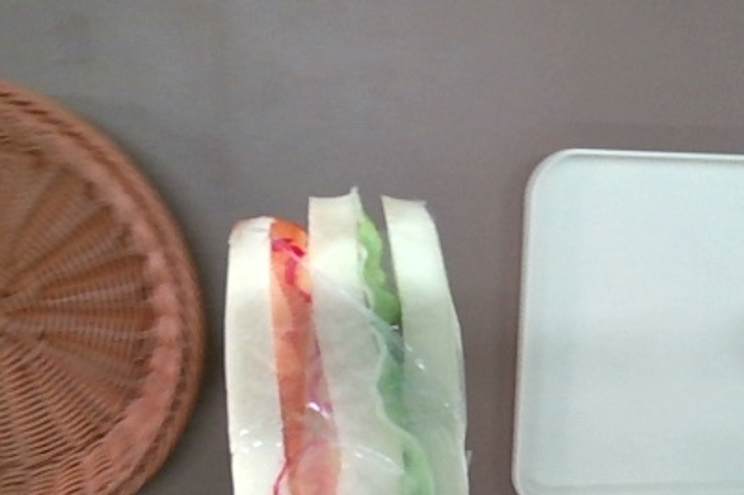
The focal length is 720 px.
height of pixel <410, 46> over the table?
0.000 m
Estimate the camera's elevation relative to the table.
0.503 m
